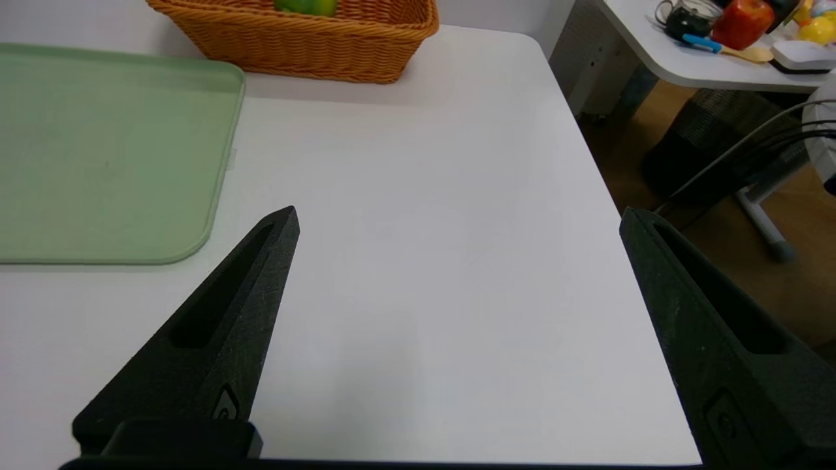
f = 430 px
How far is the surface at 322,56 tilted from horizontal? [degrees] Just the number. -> 69
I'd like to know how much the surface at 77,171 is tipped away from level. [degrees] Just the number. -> 1
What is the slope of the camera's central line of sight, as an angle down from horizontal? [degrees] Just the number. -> 53
